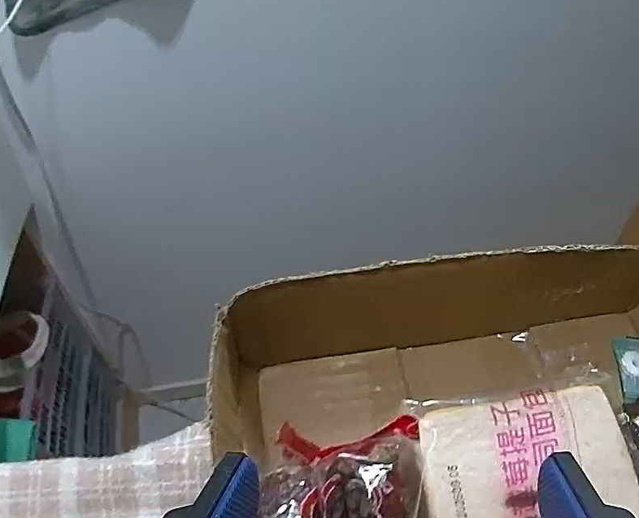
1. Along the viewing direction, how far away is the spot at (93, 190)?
61.4 centimeters
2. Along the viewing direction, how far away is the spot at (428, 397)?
25.4 centimeters
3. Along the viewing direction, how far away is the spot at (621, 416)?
23.1 centimeters
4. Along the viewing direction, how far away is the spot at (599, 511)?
7.6 centimeters
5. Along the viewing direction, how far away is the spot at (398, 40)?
52.7 centimeters
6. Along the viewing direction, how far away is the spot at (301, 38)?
51.5 centimeters
